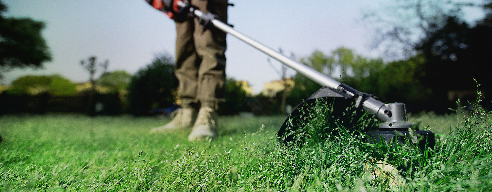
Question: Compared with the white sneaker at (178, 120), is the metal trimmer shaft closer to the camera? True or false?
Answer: true

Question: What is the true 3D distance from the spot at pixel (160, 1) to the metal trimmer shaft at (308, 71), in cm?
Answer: 84.2

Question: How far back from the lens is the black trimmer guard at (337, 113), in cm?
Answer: 73.2

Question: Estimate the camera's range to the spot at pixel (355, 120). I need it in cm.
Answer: 73.0

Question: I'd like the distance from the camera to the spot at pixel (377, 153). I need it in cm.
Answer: 58.2

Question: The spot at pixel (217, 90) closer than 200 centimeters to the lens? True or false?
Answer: true

